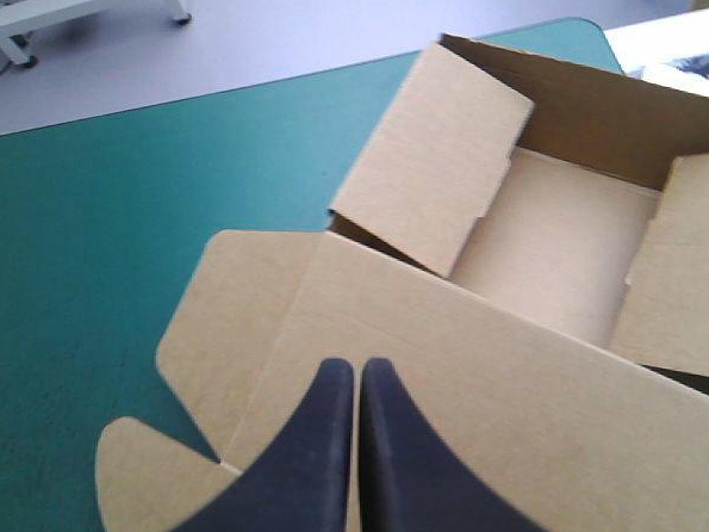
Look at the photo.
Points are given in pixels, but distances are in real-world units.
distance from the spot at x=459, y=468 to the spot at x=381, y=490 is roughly 0.012 m
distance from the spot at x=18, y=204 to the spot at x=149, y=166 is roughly 0.142 m
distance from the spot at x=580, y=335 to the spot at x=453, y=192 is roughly 0.149 m
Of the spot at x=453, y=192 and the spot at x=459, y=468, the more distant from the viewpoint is the spot at x=453, y=192.
